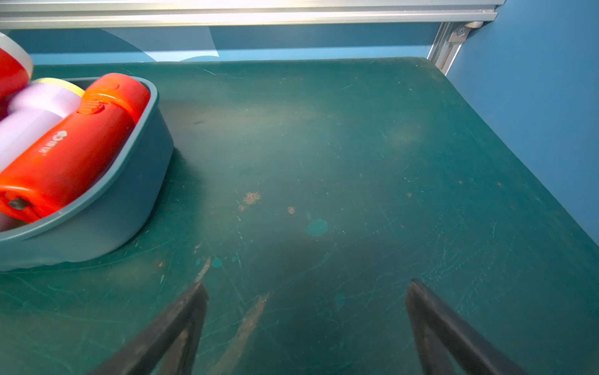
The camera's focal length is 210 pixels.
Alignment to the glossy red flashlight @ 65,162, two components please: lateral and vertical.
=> The offset is 149 millimeters to the left and 40 millimeters up.
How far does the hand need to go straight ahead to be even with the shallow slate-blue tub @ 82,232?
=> The shallow slate-blue tub: 45 millimeters.
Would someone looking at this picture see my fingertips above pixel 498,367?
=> Yes.
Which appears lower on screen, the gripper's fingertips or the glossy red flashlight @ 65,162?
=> In the photo, the gripper's fingertips appear lower than the glossy red flashlight @ 65,162.
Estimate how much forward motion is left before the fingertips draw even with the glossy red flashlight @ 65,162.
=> Roughly 57 millimeters ahead of the tips.
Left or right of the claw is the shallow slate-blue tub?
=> For the shallow slate-blue tub, it's left.
